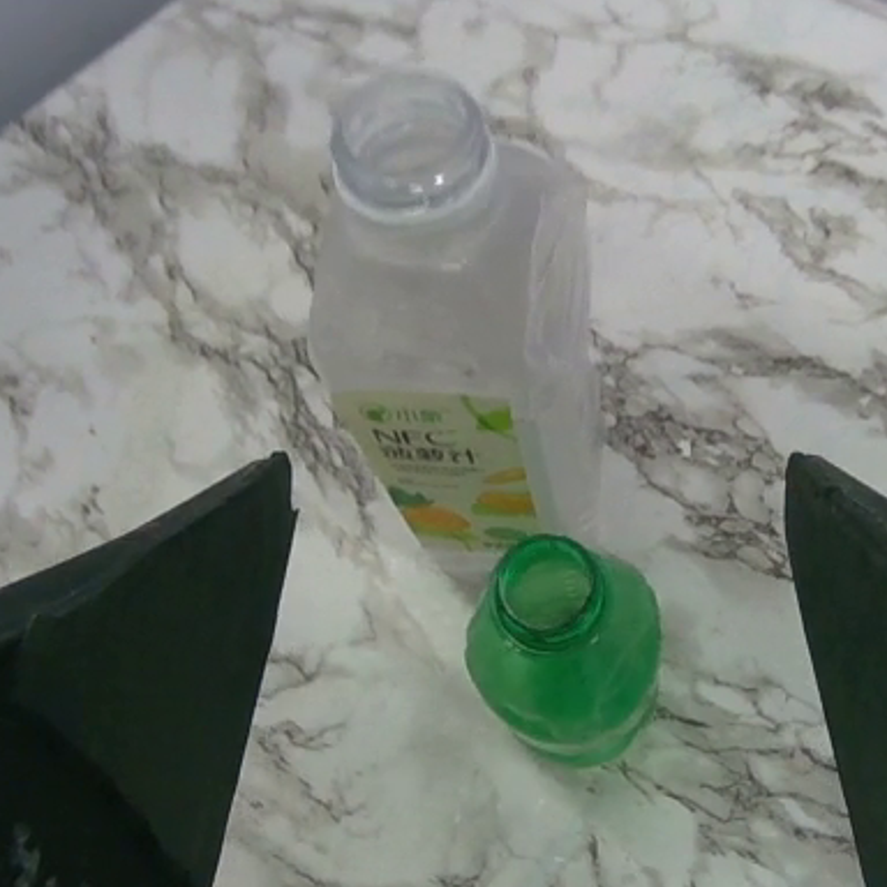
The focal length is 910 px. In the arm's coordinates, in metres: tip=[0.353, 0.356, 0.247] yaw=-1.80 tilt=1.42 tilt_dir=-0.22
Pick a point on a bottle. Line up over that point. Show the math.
Bottle: pixel (567, 622)
Where the gripper would land: (573, 636)
Offset right in the image ≈ -0.002 m
Offset up in the image ≈ 0.004 m
Image right, in the arm's axes = (cos(yaw), sin(yaw)) = (cos(-1.80), sin(-1.80)) = (-0.227, -0.974)
Image up, in the arm's axes = (-sin(yaw), cos(yaw)) = (0.974, -0.227)
Move = offset right × image right + offset up × image up = -0.002 × (-0.227, -0.974) + 0.004 × (0.974, -0.227) = (0.004, 0.001) m
New position = tip + move = (0.353, 0.356) + (0.004, 0.001) = (0.357, 0.357) m
Length of the move = √(0.004² + 0.001²) = 0.004 m
Lined up to begin with (within 0.02 m)? 0.004 < 0.02, so yes
